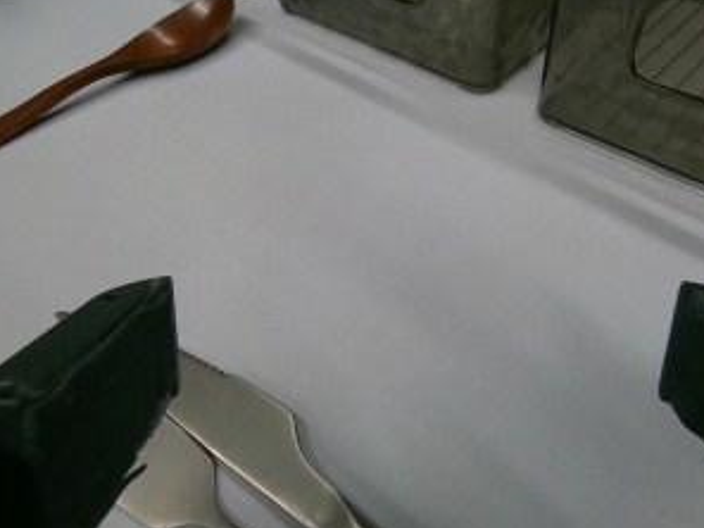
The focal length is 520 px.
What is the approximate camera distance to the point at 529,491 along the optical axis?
0.416 ft

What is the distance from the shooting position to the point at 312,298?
171 mm

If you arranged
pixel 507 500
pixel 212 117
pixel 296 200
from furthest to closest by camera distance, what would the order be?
1. pixel 212 117
2. pixel 296 200
3. pixel 507 500

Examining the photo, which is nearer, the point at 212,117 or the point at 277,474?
the point at 277,474

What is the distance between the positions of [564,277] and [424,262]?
0.148ft

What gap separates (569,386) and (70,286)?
0.557ft

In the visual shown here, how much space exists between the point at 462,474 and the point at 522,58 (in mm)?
182

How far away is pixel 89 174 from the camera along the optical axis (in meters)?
0.226

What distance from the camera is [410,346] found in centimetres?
15.6

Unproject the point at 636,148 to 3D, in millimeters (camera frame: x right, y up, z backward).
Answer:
(106, 43, -189)

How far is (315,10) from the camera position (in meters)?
0.273

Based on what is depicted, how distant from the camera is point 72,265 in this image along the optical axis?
0.194 metres

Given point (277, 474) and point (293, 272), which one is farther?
point (293, 272)

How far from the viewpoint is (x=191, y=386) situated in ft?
0.508

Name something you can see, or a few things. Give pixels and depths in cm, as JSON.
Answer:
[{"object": "silver metal fork", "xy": [174, 491], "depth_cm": 13.8}, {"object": "flat silver metal knife", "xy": [255, 429], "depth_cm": 14.4}]

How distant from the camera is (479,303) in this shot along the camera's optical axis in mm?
162

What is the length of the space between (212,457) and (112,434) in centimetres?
8.0

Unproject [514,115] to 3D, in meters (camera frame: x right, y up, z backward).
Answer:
(0.069, 0.063, -0.215)
